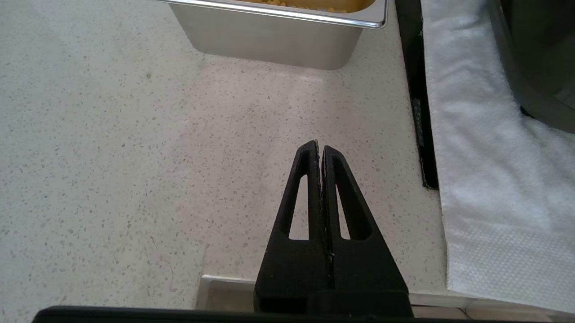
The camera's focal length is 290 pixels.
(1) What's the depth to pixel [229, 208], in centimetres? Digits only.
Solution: 30.2
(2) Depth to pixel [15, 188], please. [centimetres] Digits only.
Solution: 31.6
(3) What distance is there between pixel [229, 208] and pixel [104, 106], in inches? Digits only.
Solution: 8.6
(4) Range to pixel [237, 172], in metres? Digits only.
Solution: 0.321
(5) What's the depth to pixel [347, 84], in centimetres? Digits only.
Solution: 37.7
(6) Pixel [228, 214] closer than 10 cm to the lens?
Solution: nope
